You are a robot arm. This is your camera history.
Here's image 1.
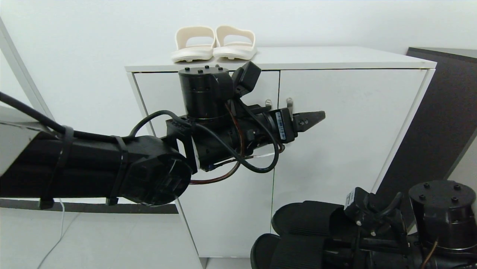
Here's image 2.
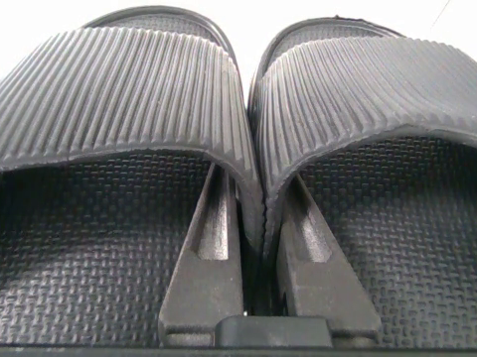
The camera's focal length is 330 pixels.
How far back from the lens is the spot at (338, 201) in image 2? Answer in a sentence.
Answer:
Relative to the camera, the spot at (338, 201) in image 2 sits at a depth of 110 mm.
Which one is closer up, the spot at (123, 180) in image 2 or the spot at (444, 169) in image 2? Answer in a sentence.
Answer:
Looking at the spot at (123, 180) in image 2 and the spot at (444, 169) in image 2, the camera sits closer to the spot at (123, 180) in image 2.
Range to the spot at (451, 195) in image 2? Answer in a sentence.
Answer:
The scene depth at the spot at (451, 195) in image 2 is 117 mm.
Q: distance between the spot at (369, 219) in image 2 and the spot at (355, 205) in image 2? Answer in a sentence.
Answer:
The actual distance between the spot at (369, 219) in image 2 and the spot at (355, 205) in image 2 is close to 7 mm.
